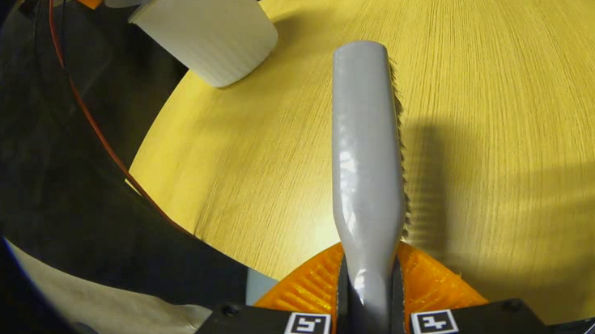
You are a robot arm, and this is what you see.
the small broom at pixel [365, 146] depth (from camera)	10.7 centimeters
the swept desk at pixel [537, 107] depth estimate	13.6 centimeters
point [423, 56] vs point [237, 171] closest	point [423, 56]
